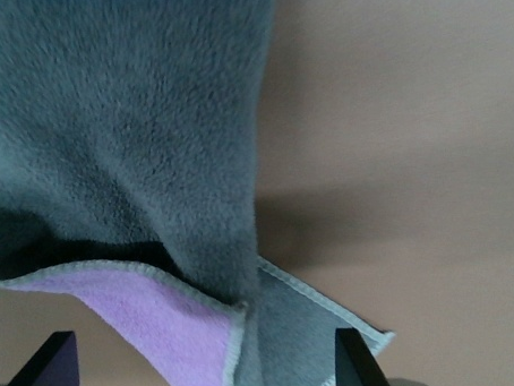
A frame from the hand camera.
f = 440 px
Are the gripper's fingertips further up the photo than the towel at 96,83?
no
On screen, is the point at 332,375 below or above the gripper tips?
below
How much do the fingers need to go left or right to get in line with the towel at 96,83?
left: 3.9 centimetres
